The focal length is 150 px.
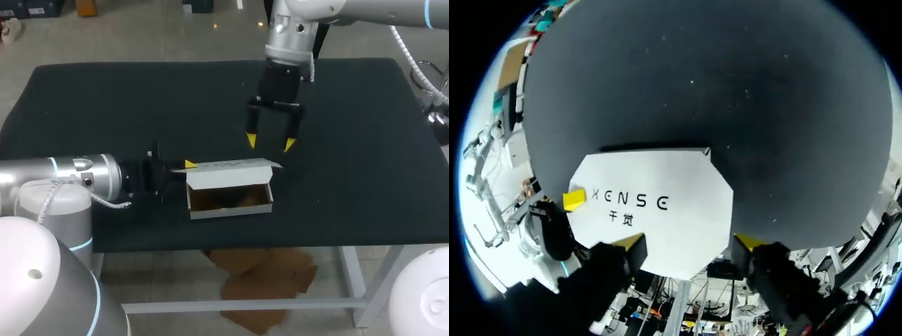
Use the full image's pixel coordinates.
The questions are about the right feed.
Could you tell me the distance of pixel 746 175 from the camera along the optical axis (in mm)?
197

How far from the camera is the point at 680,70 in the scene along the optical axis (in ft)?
0.499

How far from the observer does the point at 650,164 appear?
0.168 meters

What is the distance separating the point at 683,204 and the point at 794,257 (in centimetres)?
195.4

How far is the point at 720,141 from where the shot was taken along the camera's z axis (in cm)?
18.5

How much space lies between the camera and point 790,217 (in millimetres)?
209

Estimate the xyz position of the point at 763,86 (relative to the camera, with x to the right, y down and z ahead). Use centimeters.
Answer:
(9.4, -11.7, 13.9)

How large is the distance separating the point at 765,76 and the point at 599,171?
259 mm

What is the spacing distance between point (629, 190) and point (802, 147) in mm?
242

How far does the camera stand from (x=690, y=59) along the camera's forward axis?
0.142 metres

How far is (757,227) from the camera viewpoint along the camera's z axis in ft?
0.769

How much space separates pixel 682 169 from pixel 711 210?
0.178 feet

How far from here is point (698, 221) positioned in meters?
0.147

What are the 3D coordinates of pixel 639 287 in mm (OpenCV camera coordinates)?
(-460, 1050, 1082)

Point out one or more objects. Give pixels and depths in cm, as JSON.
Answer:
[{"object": "lid", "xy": [657, 203], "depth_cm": 16.0}]

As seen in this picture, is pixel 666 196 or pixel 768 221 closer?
pixel 666 196

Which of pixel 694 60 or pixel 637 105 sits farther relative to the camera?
pixel 637 105

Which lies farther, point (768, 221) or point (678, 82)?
point (768, 221)
